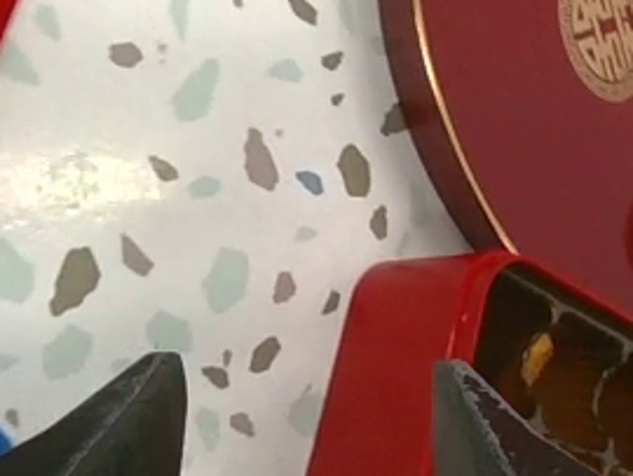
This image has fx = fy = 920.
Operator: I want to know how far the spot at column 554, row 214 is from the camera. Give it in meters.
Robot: 0.387
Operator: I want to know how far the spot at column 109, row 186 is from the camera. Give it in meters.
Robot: 0.266
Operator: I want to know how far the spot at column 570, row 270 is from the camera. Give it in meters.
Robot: 0.391
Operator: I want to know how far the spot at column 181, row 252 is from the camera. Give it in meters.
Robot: 0.279
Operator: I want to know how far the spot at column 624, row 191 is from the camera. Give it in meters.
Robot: 0.422
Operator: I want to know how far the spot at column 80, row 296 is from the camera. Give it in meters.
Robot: 0.258
